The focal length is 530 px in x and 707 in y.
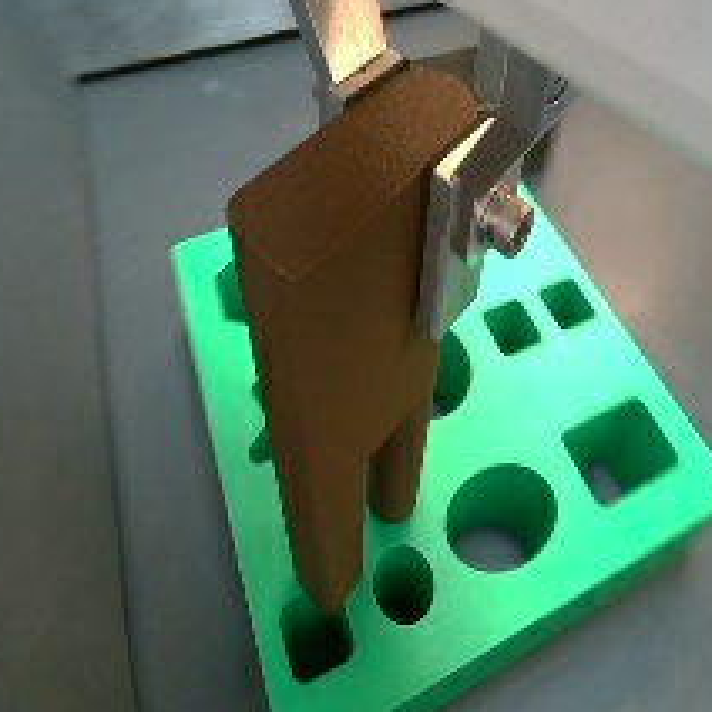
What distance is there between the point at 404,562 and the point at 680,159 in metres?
0.407

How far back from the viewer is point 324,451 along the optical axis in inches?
5.70

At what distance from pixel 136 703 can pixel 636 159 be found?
489 mm

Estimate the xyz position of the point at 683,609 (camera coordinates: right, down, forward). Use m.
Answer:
(0.175, 0.102, 0.272)

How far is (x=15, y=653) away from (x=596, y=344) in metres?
0.300

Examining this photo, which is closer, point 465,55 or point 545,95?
point 545,95

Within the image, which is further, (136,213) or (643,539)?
(136,213)

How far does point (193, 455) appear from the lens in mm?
312

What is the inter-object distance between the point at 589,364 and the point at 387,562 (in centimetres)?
14.1

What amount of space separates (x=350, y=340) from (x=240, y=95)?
0.425 meters

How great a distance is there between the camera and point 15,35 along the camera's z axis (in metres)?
0.453

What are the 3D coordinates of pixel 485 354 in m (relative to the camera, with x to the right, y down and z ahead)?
(0.071, -0.001, 0.288)

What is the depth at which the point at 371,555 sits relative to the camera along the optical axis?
231 millimetres

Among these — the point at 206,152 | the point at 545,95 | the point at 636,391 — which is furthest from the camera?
the point at 206,152

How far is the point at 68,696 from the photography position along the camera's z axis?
0.717ft

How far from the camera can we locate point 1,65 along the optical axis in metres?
0.414

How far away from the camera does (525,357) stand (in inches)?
11.30

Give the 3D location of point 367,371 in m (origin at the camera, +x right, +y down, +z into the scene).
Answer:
(0.003, 0.003, 0.141)

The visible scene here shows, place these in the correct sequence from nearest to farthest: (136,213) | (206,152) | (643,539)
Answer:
(643,539), (136,213), (206,152)

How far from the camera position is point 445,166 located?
0.386 feet

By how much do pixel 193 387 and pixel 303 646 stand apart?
0.147 meters

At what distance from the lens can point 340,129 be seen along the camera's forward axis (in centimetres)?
12.3
